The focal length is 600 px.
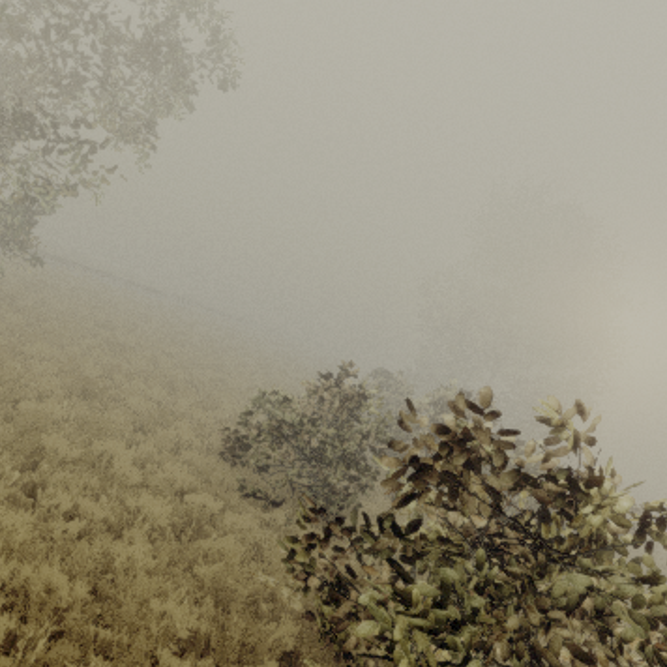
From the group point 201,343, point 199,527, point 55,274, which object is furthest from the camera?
point 55,274

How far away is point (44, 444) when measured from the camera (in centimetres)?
872

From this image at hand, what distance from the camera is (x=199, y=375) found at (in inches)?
786

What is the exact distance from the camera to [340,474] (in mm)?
11433

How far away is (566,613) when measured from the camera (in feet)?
13.7

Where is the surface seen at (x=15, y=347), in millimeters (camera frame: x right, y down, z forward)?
(-7876, 346, 14064)

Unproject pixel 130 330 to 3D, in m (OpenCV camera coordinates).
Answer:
(-7.70, -0.11, 21.82)

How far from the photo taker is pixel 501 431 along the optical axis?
13.9 ft

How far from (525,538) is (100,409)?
9832mm

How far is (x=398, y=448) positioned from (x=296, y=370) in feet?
100

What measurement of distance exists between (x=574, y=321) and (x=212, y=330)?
86.6 ft

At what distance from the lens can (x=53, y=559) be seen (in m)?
6.06

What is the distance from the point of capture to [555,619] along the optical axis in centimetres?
433

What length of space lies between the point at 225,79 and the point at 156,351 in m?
9.99

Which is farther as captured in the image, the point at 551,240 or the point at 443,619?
the point at 551,240

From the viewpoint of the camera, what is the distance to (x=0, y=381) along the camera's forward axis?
1079 cm

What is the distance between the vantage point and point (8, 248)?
709 inches

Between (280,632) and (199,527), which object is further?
(199,527)

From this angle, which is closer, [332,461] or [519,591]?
[519,591]

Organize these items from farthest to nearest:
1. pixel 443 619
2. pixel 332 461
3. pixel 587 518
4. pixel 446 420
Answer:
pixel 332 461
pixel 446 420
pixel 587 518
pixel 443 619
